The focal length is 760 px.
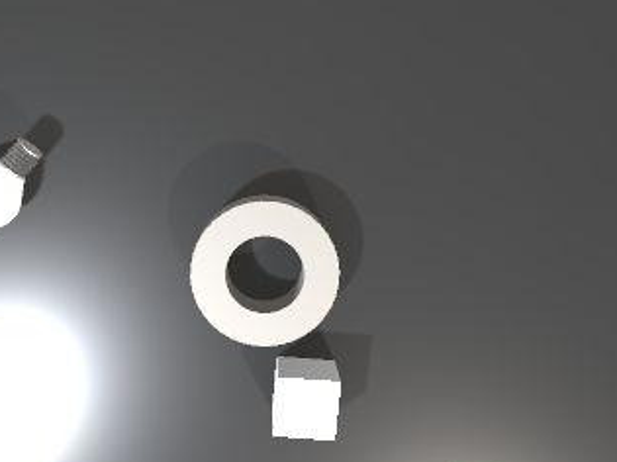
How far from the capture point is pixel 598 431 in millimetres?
346

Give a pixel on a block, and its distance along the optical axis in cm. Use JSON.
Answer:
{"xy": [306, 398], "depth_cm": 30.8}

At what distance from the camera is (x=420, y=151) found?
31.9 cm

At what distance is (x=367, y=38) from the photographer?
1.015 feet

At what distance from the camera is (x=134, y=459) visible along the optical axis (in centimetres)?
33.5
